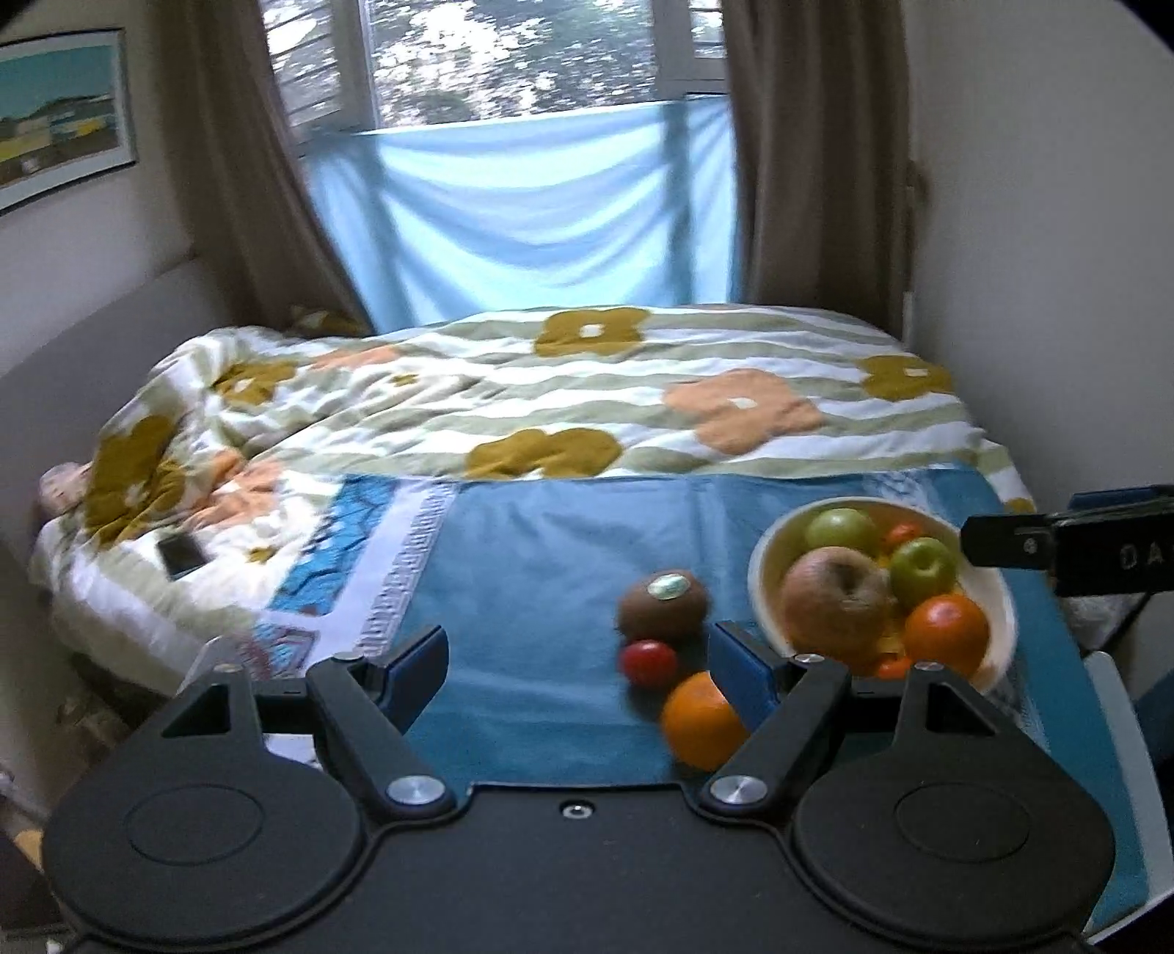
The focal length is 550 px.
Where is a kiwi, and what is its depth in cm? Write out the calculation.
Location: (662, 604)
Endpoints: (618, 605), (708, 611)
Size in the image = sqrt((708 - 618)^2 + (611 - 605)^2) = 90 px
Actual size ≈ 6.0 cm
Distance = focal length * actual size / size in the image = 550 * 6.0 / 90 = 36.7 cm
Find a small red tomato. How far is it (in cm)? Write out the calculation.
Location: (648, 663)
Endpoints: (619, 666), (679, 666)
Size in the image = 679 - 619 = 60 px
Actual size ≈ 3.7 cm
Distance = focal length * actual size / size in the image = 550 * 3.7 / 60 = 33.9 cm
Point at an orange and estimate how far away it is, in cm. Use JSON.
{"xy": [703, 721], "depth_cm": 26.8}
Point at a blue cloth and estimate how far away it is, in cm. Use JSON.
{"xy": [544, 558], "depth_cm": 43.8}
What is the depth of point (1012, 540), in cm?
16.1
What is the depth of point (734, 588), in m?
0.39
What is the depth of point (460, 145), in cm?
135.7
